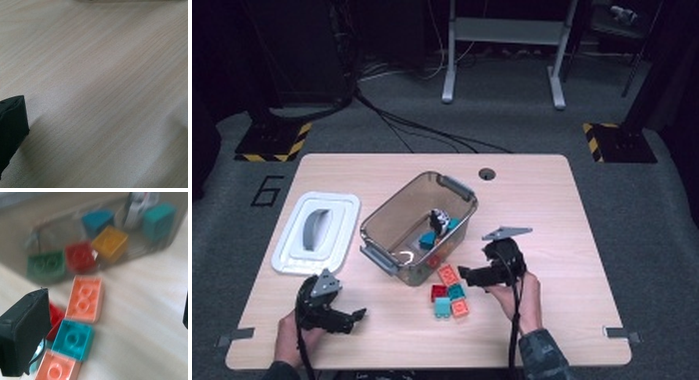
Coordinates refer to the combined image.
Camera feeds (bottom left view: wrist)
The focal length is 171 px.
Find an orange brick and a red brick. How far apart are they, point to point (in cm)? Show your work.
Orange brick: pixel (85, 299), depth ≈ 18.1 cm
Red brick: pixel (55, 317), depth ≈ 18.0 cm
Offset across the image ≈ 3.8 cm
Depth offset = 18.1 - 18.0 = 0.1 cm
Straight-line distance = √(offset across the image² + depth offset²) = √(3.8² + 0.1²) = 3.8 cm
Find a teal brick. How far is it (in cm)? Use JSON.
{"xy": [74, 339], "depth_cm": 17.0}
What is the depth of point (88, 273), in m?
0.21
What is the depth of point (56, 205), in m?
0.12
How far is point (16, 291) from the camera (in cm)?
22.8
